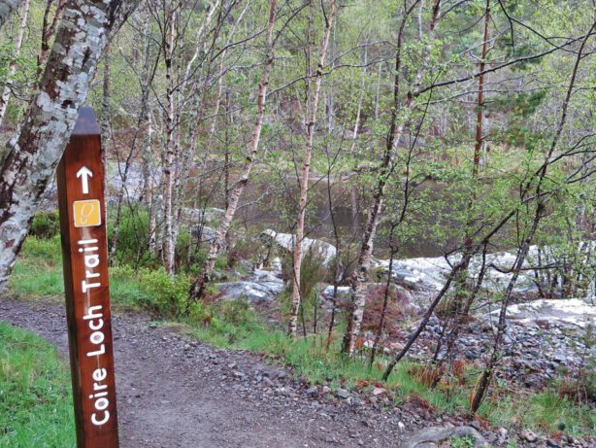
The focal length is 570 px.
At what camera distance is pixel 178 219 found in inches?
441

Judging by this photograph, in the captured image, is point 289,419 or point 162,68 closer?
point 289,419

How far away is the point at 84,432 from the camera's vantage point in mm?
3158

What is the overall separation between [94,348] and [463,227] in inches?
167

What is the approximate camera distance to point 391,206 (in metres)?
7.61

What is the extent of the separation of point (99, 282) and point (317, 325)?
715 cm

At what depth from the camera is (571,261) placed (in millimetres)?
5502

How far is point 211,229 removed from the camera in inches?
610

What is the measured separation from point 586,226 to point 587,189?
2580 mm

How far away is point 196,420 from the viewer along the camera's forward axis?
5.19 m

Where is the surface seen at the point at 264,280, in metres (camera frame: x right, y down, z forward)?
(-0.77, 1.30, 13.10)

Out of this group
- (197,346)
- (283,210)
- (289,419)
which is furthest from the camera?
(283,210)

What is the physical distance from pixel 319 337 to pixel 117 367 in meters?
2.84

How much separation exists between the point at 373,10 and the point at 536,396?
54.5 ft

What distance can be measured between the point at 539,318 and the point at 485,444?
629 centimetres

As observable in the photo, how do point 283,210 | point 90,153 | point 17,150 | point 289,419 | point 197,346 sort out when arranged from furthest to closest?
point 283,210, point 197,346, point 289,419, point 90,153, point 17,150

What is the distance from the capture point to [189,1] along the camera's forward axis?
10.8m

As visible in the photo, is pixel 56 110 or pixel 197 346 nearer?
pixel 56 110

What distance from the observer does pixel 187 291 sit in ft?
31.0

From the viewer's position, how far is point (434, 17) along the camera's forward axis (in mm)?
6692

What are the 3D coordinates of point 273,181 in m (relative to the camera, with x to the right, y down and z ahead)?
(-0.54, -0.92, 12.62)

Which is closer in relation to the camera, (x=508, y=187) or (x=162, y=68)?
(x=508, y=187)

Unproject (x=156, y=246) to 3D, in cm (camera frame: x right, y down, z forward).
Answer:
(-301, 49, 1221)
